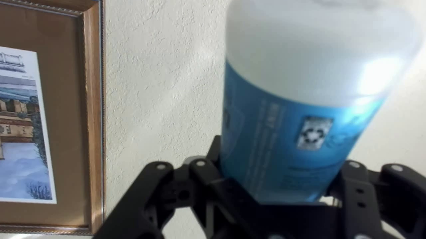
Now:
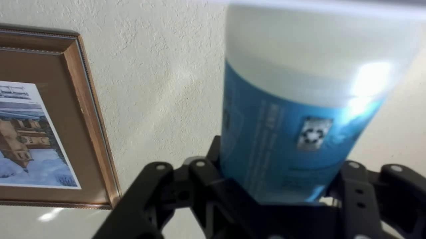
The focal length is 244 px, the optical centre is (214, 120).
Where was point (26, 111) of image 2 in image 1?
[15, 88]
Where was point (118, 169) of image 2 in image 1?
[108, 176]
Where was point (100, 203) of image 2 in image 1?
[76, 225]
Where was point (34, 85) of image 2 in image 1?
[34, 53]
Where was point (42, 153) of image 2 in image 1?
[18, 149]
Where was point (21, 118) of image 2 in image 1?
[5, 97]
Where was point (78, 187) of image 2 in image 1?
[53, 201]
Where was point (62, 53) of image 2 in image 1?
[82, 13]
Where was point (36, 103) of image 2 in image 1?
[30, 78]
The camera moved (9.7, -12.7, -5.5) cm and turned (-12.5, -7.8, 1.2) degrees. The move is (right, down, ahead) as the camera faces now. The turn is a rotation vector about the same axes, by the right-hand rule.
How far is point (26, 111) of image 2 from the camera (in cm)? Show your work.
Same point in image 1: (15, 88)
Lens distortion: small
Without the rotation = (15, 88) rotated by (12.5, 7.8, -1.2) degrees = (56, 41)
Shift in y = 41 - 111 = -70 px
Pixels from centre = 41 - 120 = -79 px
Depth = (focal length * move down - pixels from centre * move ahead) / shift = (244 * (-12.7) - (-79) * (-5.5)) / (-70) = (-3098.8 - 434.5) / (-70) = -3533.3 / (-70) = 50.5 cm
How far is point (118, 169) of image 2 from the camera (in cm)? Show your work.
Same point in image 1: (108, 176)
Lens distortion: small
Without the rotation = (108, 176) rotated by (12.5, 7.8, -1.2) degrees = (148, 122)
Shift in y = 122 - 169 = -47 px
Pixels from centre = 122 - 120 = 2 px
Depth = (focal length * move down - pixels from centre * move ahead) / shift = (244 * (-12.7) - 2 * (-5.5)) / (-47) = (-3098.8 - (-11)) / (-47) = -3087.8 / (-47) = 65.7 cm
